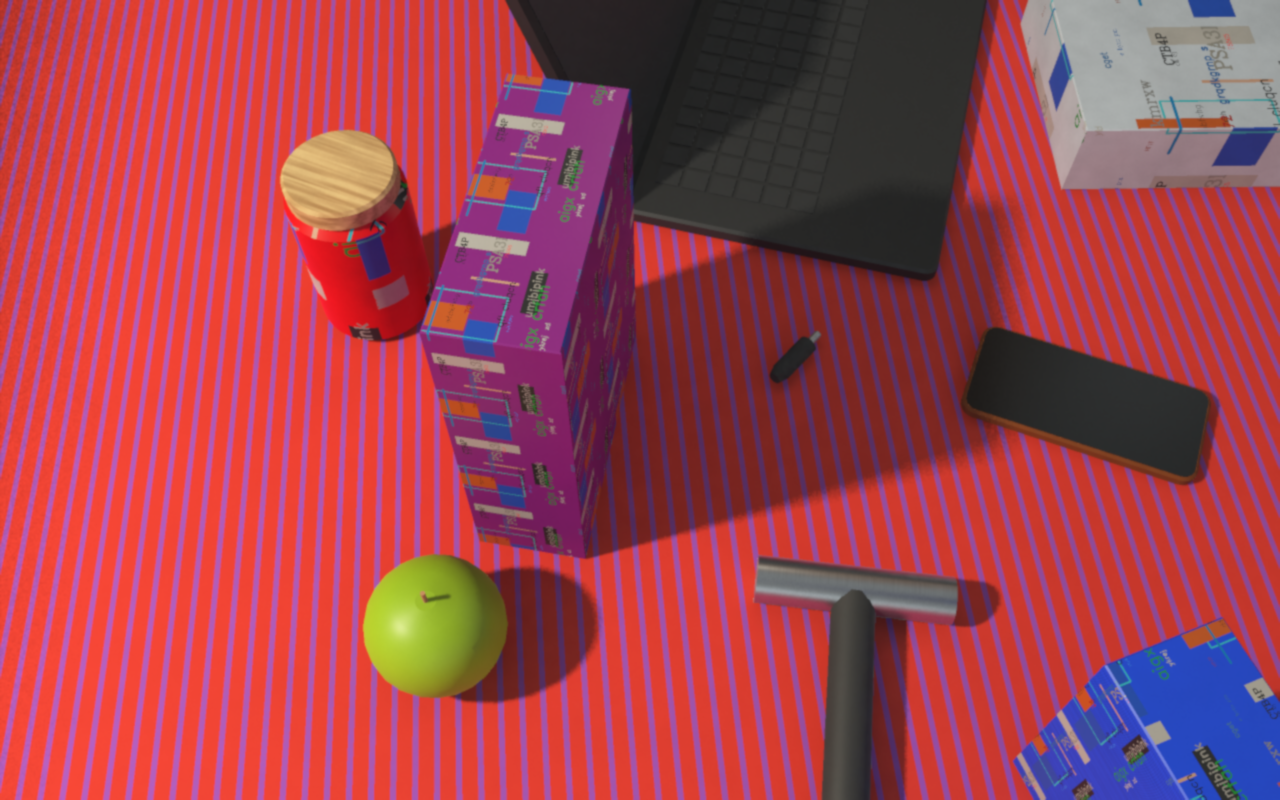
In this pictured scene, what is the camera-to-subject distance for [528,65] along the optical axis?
920 mm

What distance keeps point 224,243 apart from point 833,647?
49.1 cm

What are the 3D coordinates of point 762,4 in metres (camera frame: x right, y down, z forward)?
(0.094, -0.304, 0.934)

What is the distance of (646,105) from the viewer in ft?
2.800

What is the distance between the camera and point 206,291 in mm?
813

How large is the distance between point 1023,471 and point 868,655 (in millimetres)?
167

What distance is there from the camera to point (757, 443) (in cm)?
74.9

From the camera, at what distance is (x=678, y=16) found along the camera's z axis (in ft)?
2.948

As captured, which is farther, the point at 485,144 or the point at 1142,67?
the point at 1142,67

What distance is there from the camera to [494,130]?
59.1 cm

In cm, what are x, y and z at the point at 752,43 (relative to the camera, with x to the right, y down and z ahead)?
(8.5, -26.8, 91.4)

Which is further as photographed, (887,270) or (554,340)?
(887,270)

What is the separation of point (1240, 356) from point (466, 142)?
0.544 meters

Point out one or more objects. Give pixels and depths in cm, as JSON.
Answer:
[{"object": "box", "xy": [539, 312], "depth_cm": 53.5}, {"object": "phone", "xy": [1088, 405], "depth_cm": 75.1}]

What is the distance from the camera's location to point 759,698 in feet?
2.184

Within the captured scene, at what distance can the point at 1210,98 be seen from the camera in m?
0.816

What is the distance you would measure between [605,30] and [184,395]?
0.358m

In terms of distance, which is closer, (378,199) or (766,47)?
(378,199)
